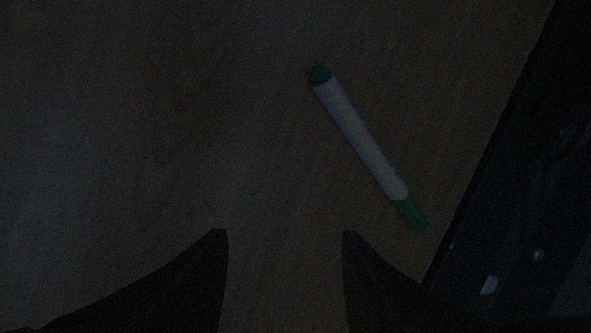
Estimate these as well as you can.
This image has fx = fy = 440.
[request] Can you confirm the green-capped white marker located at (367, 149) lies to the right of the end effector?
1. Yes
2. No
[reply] 1. Yes
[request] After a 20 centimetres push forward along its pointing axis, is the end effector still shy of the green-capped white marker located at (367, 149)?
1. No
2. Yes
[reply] 1. No
